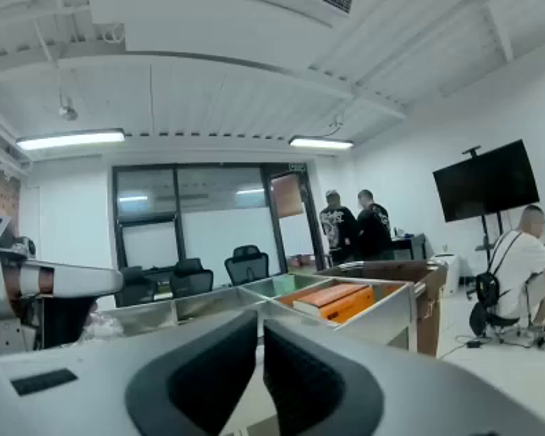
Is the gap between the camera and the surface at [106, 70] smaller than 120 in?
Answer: yes
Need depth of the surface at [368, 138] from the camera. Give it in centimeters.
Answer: Estimated at 352.3 cm.
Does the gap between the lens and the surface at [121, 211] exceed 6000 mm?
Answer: no
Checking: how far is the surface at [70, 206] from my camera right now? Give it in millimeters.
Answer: Roughly 2049 mm.
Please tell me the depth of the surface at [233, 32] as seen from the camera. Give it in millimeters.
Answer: It's roughly 1073 mm from the lens.
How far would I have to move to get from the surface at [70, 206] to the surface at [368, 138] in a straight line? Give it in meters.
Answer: Close to 4.873 m.
